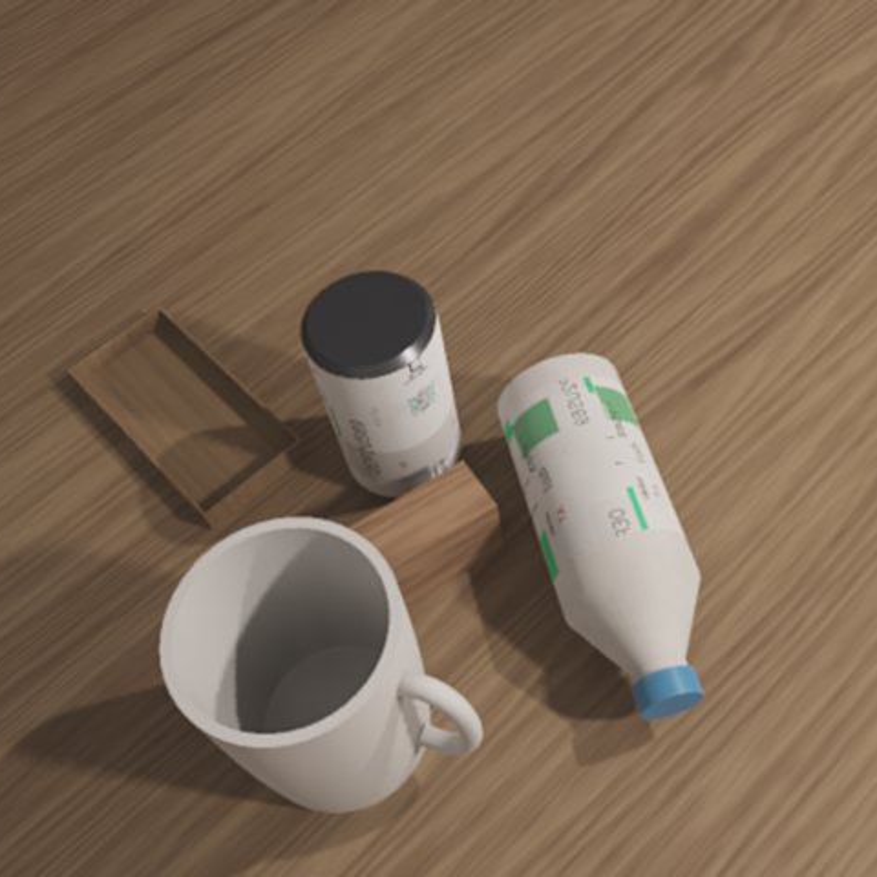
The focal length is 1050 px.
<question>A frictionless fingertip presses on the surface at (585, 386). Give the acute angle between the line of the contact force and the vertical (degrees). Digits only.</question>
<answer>16</answer>
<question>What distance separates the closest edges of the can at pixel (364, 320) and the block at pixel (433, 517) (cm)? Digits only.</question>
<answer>2</answer>
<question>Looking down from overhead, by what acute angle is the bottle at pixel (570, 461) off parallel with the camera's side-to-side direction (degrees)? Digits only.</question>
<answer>77</answer>
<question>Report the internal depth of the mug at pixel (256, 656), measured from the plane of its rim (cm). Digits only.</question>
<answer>12</answer>
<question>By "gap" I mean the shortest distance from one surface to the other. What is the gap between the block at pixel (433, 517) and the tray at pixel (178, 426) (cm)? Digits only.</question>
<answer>8</answer>
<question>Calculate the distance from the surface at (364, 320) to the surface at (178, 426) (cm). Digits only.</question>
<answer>18</answer>
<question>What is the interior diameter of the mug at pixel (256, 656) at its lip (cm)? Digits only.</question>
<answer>9</answer>
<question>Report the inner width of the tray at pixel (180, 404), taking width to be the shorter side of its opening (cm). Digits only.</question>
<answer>6</answer>
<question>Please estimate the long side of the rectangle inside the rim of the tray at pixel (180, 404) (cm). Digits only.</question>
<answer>14</answer>
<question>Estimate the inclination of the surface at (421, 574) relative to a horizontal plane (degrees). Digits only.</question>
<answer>90</answer>
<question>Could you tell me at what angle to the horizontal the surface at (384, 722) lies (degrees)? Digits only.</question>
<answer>89</answer>
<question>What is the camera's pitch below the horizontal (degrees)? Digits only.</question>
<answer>57</answer>
